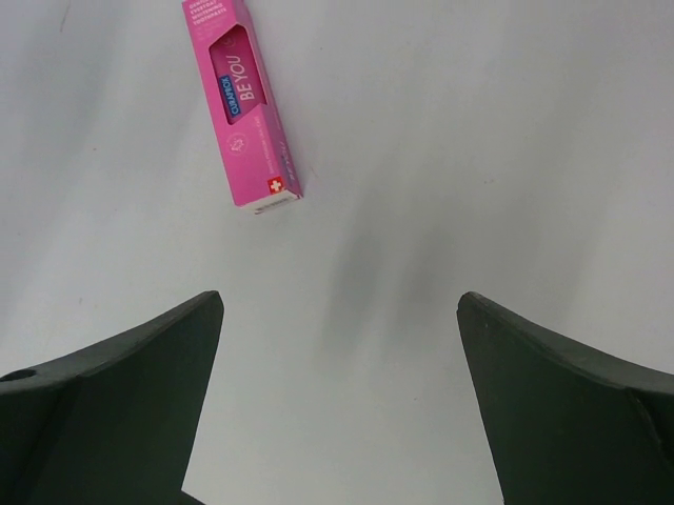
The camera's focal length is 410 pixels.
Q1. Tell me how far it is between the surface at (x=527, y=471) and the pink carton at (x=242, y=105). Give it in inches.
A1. Approximately 10.4in

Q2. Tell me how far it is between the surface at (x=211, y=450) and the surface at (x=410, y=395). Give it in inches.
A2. Approximately 5.9in

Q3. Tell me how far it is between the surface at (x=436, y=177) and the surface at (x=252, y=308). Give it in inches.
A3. Approximately 6.2in

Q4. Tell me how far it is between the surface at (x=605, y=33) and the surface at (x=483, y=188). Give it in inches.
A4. Approximately 4.9in

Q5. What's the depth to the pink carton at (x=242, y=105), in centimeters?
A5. Approximately 28.1cm

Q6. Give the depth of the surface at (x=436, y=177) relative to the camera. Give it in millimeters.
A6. Approximately 276mm

